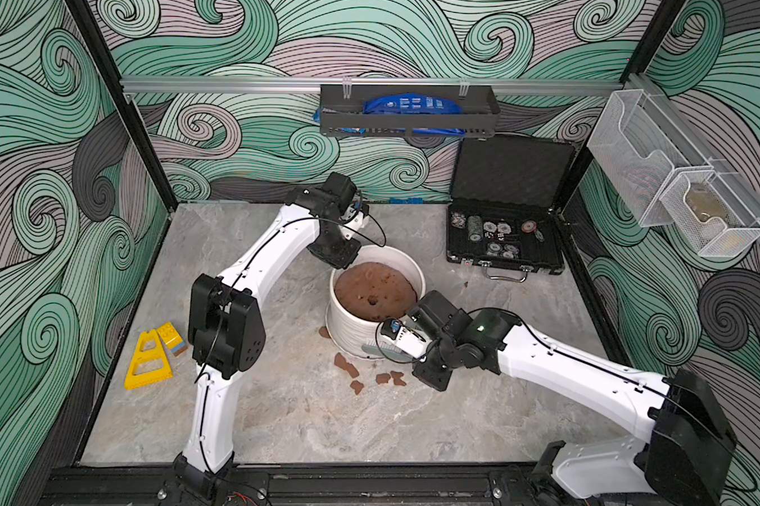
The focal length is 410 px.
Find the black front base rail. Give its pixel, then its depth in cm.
(126, 483), 77.2 cm
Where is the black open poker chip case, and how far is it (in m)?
(506, 187), 1.152 m
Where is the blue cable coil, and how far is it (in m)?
(406, 105), 0.939 m
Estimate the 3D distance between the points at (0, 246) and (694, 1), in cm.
133.7
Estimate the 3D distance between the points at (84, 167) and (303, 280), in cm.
54.9
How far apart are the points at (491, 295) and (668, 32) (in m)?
0.68
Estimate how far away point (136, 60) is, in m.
0.94
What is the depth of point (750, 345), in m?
0.69
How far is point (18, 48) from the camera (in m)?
0.70
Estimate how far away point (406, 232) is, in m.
1.17
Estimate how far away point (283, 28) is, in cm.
89.3
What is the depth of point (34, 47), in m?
0.73
